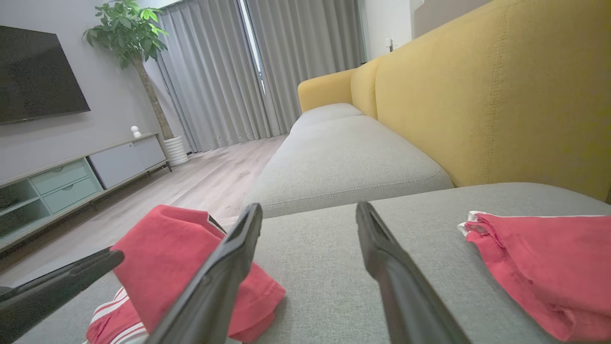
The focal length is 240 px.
Find out if the jersey at (167, 239) is farther than 10 cm from the camera yep
Find out if the point at (175, 254) is farther than 25 cm from the camera nope
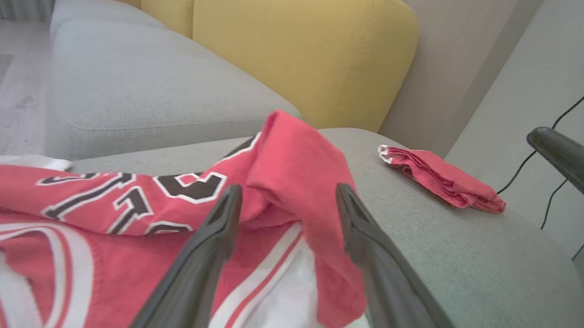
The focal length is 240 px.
Find out if the garment at (292, 147) is farther than 20 cm from the camera nope
Find out if the point at (451, 68) is farther than 100 cm from the camera nope
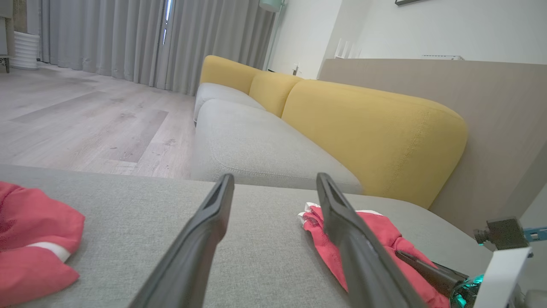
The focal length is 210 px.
Find out if the point at (104, 76) is farther than 100 cm from the camera yep
Find out if the point at (78, 50) is farther than 200 cm from the camera yep
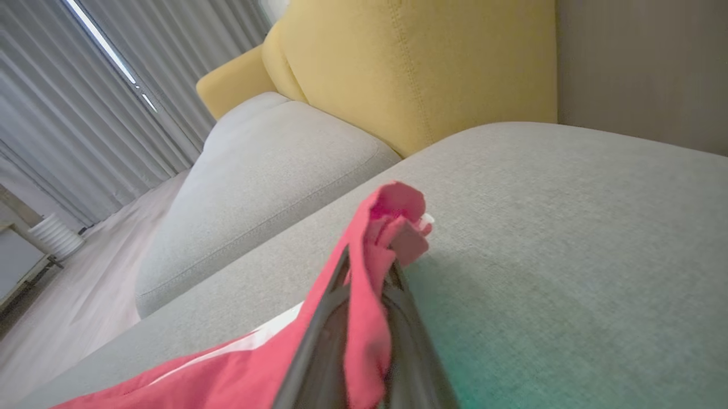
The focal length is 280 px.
Find out if the point at (625, 119) is farther than 25 cm from the camera yep
Find out if the point at (230, 351) is farther than 38 cm from the camera nope
